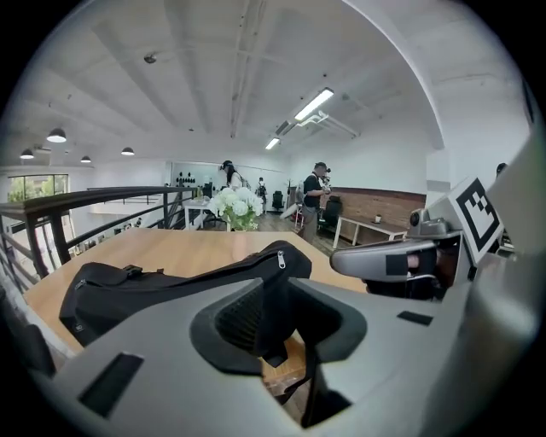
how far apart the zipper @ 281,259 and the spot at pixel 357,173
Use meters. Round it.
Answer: 3.4m
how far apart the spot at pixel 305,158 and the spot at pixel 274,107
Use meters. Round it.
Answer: 2.2m
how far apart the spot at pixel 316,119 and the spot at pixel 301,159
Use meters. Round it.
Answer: 2.6m
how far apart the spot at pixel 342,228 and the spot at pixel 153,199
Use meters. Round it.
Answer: 6.3m
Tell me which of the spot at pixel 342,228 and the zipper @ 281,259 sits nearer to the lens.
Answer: the zipper @ 281,259
